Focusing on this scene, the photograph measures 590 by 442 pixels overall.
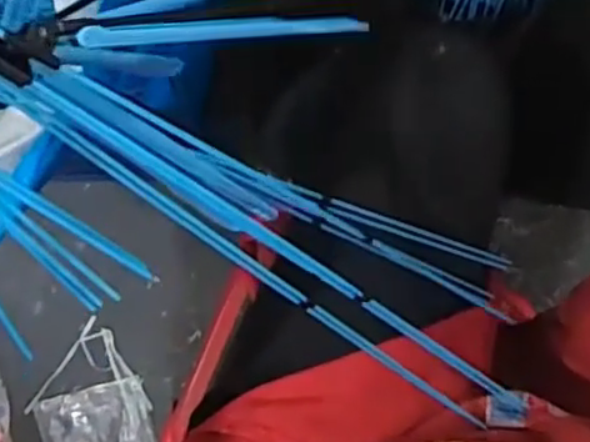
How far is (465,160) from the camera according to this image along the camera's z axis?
47.5 centimetres

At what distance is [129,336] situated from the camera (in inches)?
42.88

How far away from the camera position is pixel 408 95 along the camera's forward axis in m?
0.461

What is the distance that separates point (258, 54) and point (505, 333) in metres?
0.362

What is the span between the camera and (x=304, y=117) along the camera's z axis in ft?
1.989

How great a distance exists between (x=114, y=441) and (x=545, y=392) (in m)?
0.712

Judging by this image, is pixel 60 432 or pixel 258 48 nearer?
pixel 258 48

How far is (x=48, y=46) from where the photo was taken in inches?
9.36

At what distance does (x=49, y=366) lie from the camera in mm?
1081

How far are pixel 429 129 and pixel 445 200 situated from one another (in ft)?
0.140

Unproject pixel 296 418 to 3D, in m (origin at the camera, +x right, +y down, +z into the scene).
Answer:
(0.001, 0.116, 0.459)

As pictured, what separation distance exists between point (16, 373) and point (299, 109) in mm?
665

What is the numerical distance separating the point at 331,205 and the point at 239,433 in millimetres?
160

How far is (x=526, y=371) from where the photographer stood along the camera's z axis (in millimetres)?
574

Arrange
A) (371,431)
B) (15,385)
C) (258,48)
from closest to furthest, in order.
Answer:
(371,431) → (258,48) → (15,385)

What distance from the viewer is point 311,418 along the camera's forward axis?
0.457 m

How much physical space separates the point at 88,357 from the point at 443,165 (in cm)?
75.6

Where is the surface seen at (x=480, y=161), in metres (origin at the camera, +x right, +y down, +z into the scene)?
(0.109, -0.035, 0.480)

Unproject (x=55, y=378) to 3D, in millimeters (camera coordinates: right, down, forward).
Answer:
(-337, 222, 1088)

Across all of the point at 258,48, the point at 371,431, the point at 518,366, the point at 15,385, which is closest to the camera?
the point at 371,431

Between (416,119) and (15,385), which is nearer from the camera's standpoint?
(416,119)

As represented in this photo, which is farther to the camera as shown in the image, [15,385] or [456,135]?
[15,385]

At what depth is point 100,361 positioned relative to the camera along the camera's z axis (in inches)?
42.98
